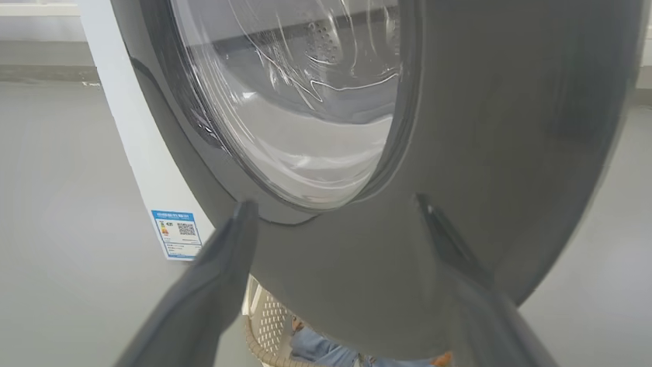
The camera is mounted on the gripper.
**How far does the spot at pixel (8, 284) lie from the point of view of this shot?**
About 687 mm

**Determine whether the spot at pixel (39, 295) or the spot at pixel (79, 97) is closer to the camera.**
The spot at pixel (39, 295)

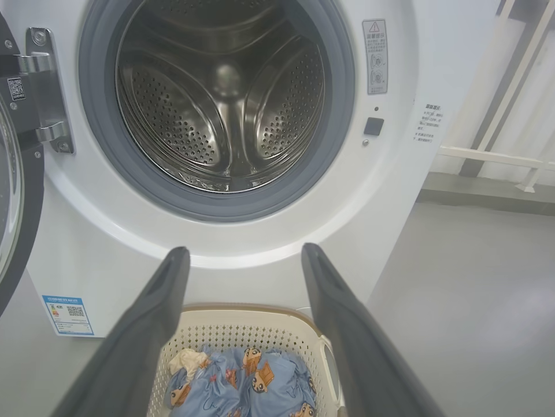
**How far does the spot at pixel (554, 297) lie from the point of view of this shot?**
About 913 mm

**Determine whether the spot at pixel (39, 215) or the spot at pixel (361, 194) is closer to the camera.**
The spot at pixel (39, 215)

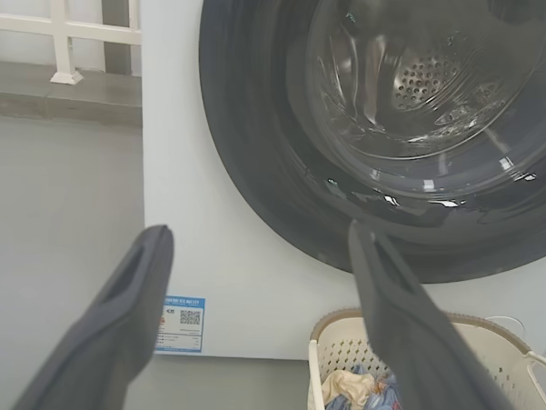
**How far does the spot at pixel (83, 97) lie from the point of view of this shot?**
About 1217 mm

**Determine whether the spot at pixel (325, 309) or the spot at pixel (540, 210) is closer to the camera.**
The spot at pixel (540, 210)

